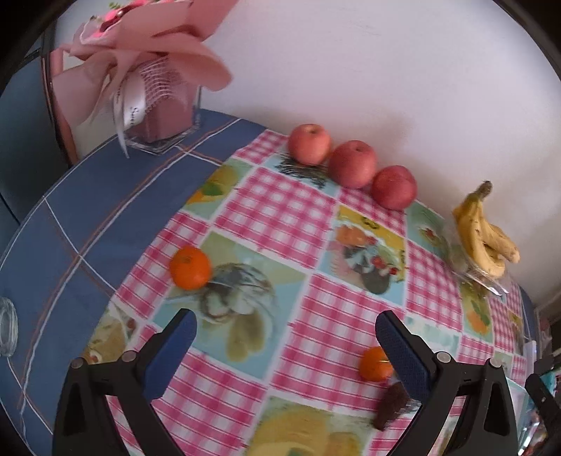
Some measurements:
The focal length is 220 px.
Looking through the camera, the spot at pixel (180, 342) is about 8cm away.
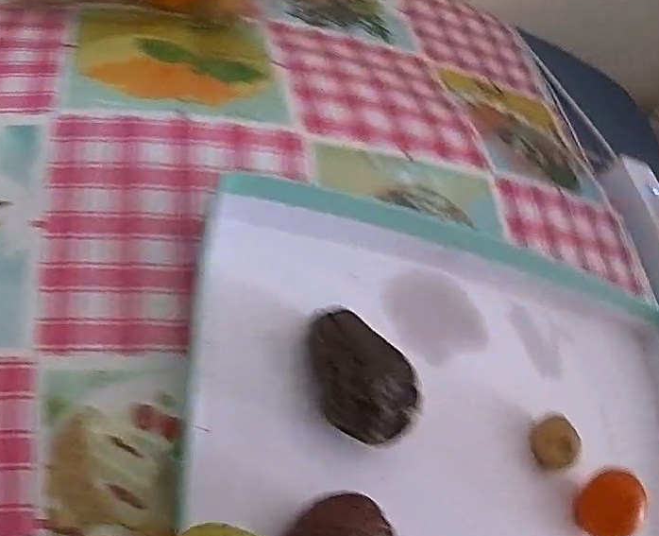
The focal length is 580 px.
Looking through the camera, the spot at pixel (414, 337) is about 26cm away.
